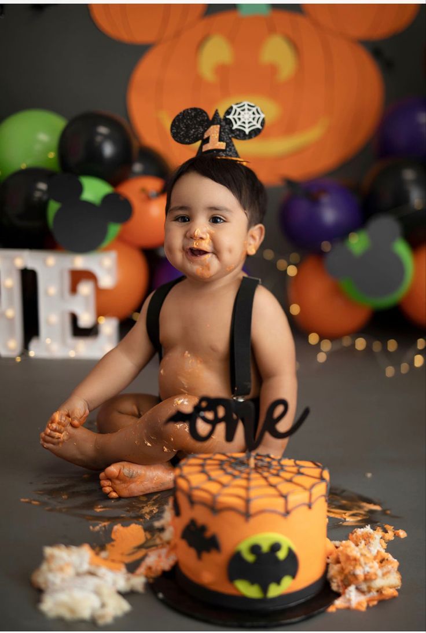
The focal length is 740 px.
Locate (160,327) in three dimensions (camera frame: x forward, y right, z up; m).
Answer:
(1.42, -0.10, -0.02)

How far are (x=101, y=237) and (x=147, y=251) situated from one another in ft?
1.20

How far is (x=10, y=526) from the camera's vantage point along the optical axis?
1.22 meters

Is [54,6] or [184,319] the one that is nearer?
[184,319]

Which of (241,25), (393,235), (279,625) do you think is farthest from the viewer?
(241,25)

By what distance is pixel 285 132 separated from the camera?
2.95 m

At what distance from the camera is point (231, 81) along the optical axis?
291 cm

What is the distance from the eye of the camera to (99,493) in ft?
4.39

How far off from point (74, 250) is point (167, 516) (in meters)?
1.26

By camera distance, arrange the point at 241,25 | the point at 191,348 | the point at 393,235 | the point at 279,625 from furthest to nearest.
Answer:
1. the point at 241,25
2. the point at 393,235
3. the point at 191,348
4. the point at 279,625

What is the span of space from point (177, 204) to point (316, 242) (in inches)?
51.8

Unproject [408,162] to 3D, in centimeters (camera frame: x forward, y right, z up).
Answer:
(249, 65, 51)

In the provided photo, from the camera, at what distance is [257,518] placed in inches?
37.6

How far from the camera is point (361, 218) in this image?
255cm

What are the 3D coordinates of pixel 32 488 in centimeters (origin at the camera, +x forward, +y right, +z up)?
(136, -33, -31)

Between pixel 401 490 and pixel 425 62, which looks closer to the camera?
pixel 401 490

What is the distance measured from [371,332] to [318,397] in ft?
2.74

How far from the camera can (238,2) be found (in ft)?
9.23

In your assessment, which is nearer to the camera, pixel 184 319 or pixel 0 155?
pixel 184 319

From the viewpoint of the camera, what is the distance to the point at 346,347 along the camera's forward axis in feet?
8.34

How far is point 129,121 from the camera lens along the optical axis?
2.92m

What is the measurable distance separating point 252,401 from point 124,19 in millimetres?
1948

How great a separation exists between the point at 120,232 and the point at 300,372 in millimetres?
754
